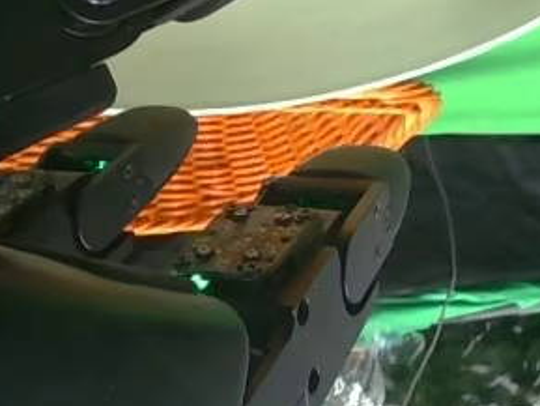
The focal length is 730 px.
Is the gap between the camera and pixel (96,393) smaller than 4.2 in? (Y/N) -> Y.
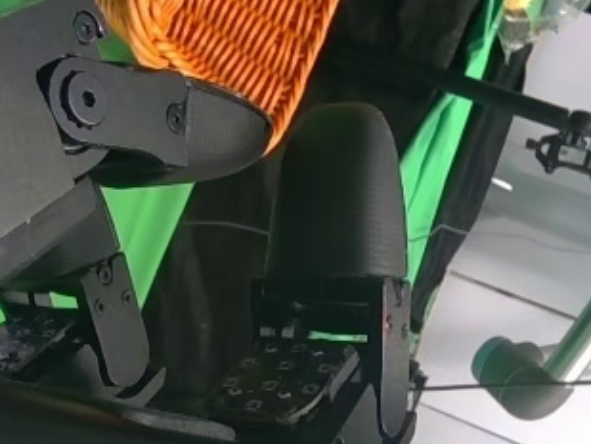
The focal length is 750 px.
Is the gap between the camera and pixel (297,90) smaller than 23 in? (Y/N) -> Y.
